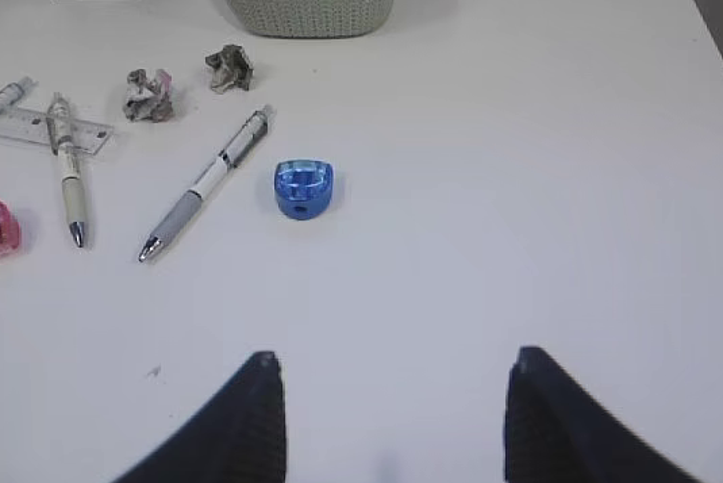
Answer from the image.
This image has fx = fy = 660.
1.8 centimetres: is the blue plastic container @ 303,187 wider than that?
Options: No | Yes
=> Yes
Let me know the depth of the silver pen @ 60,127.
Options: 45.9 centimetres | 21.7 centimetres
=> 45.9 centimetres
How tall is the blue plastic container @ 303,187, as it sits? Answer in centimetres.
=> 1.7 centimetres
